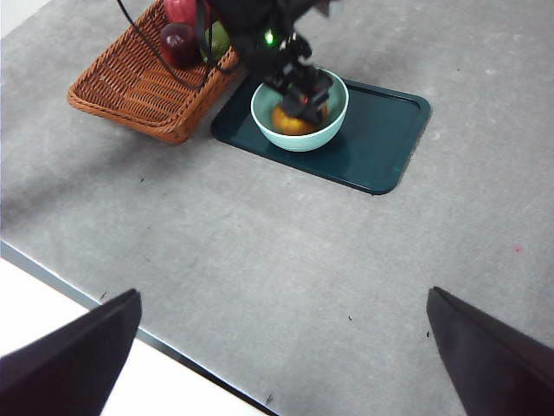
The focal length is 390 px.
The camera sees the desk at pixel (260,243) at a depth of 0.447 metres.
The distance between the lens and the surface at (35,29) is 0.750 metres.
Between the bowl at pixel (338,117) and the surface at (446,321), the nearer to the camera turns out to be the surface at (446,321).
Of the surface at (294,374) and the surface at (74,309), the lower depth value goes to the surface at (294,374).
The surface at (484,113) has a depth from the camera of 0.501 metres.
